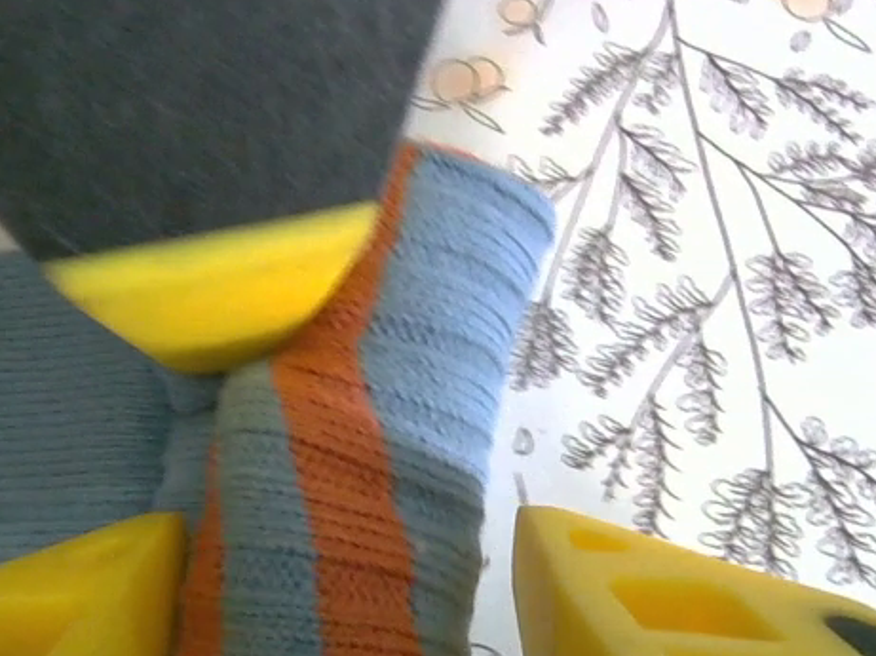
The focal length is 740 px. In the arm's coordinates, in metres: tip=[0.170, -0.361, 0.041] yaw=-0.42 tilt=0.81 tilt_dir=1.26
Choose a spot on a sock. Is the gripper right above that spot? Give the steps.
Sock: at (333, 571)
Where the gripper would land: (347, 548)
Gap right in the image ~ 0.001 m
Gap up in the image ~ -0.003 m
Image right, in the arm's axes = (cos(yaw), sin(yaw)) = (cos(-0.42), sin(-0.42)) = (0.913, -0.408)
Image up, in the arm's axes = (-sin(yaw), cos(yaw)) = (0.408, 0.913)
Move = gap right * image right + gap up * image up = 0.001 * (0.913, -0.408) + (-0.003) * (0.408, 0.913) = (0.000, -0.003) m
New position = tip + move = (0.170, -0.361) + (0.000, -0.003) = (0.170, -0.364) m
Distance to move = sqrt(0.000**2 + (-0.003)**2) = 0.003 m
Lined up (within 0.02 m)? 0.003 < 0.02, so yes
